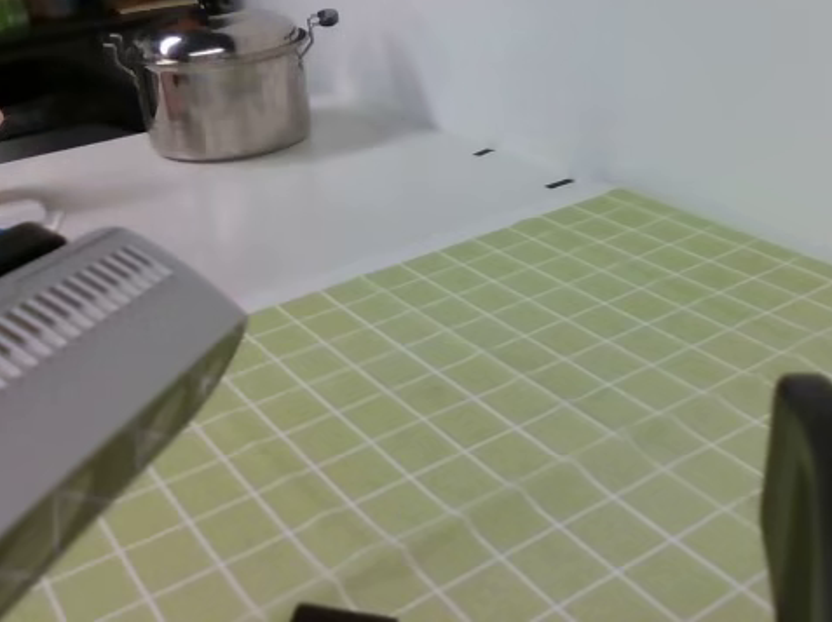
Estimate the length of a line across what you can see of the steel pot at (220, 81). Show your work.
True size ≈ 17.7 cm
Edge pixels: (221, 17), (226, 160)
Size in the image = √((226 - 221)² + (160 - 17)²) = 143 px
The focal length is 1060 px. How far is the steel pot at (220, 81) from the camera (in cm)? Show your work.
Depth = focal length · true size / size in the image = 1060 · 17.7 / 143 = 131.2 cm
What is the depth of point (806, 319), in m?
0.78
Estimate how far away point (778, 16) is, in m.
0.85
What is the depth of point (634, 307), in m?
0.81
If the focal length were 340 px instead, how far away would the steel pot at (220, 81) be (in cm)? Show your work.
Depth = focal length · true size / size in the image = 340 · 17.7 / 143 = 42.1 cm
